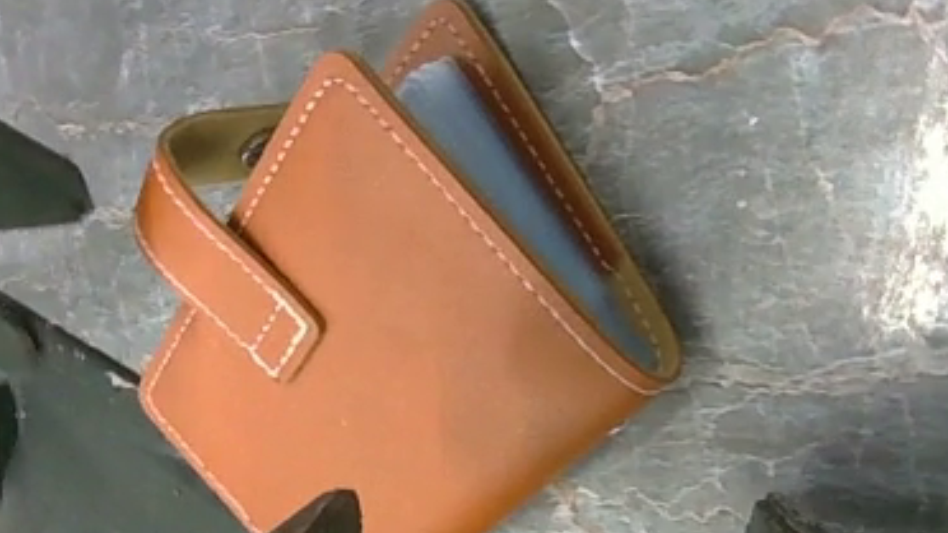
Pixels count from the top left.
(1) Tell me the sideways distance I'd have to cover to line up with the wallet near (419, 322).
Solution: 2.1 centimeters to the left.
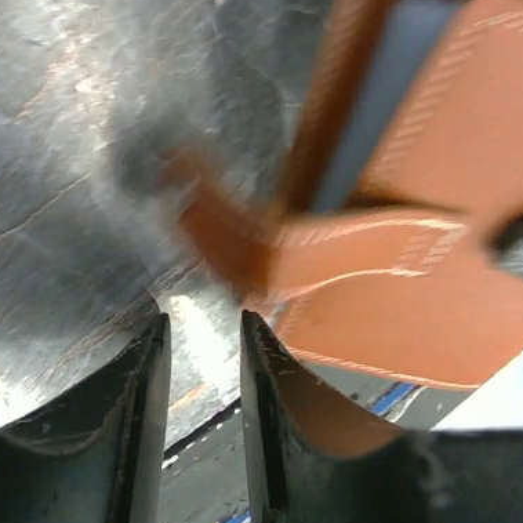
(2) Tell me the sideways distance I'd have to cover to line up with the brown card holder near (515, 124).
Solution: 6.0 centimeters to the right.
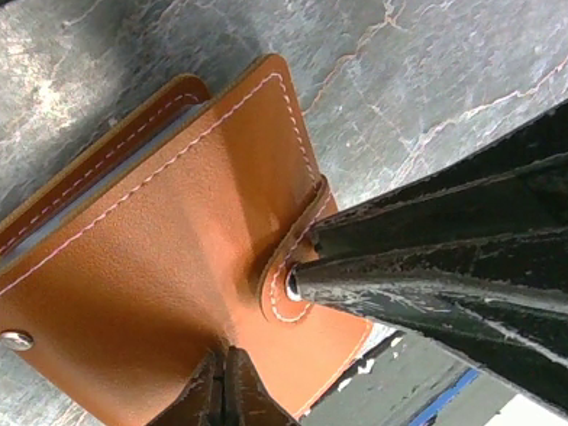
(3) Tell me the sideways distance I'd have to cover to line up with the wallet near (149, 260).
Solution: 1.5 centimeters to the left.
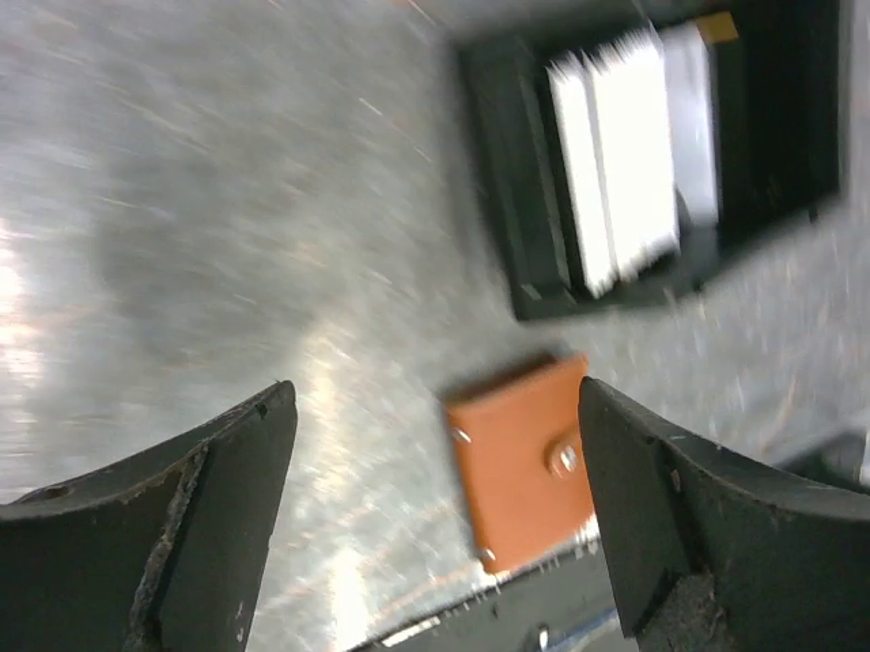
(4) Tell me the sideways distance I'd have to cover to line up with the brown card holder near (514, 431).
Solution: 3.8 centimeters to the right.
